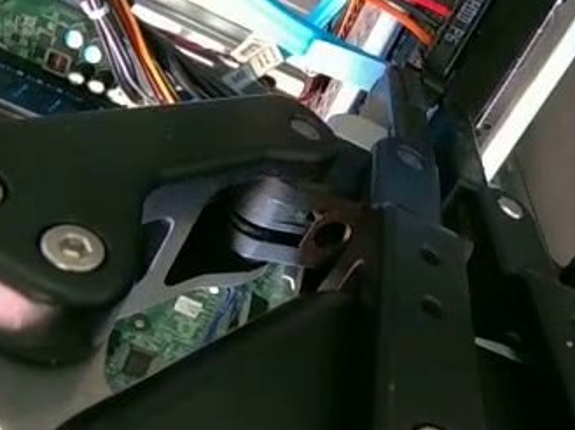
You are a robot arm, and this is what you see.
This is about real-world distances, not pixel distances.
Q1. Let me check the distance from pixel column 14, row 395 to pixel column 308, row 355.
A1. 3.0 centimetres

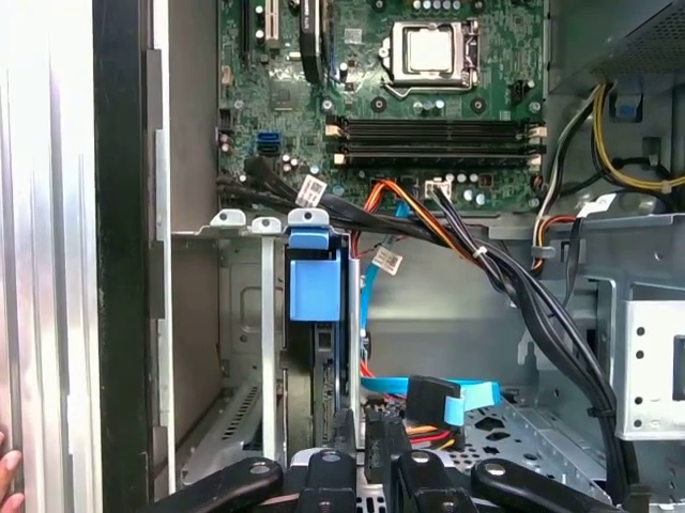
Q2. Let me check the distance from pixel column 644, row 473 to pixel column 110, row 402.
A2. 25.0 centimetres

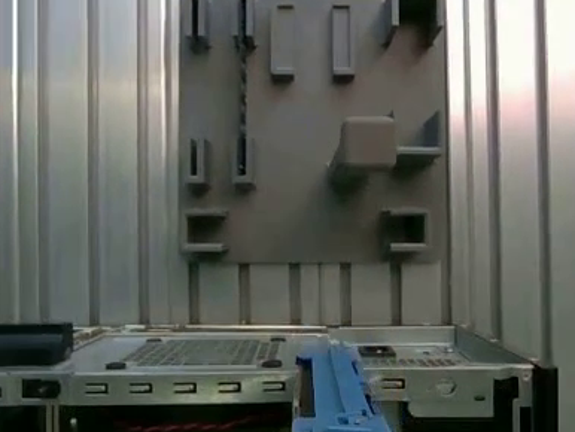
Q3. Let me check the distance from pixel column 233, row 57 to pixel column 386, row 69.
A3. 12.0 centimetres

